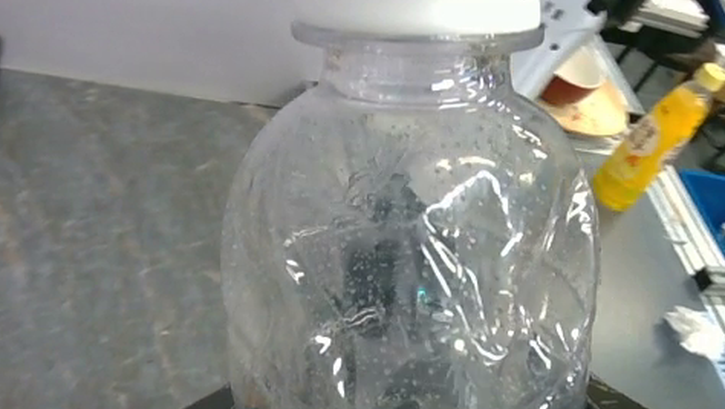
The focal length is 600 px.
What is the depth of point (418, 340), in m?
0.07
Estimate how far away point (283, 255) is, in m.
0.07
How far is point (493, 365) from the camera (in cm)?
7.1
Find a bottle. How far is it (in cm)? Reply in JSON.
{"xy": [655, 141], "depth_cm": 73.8}
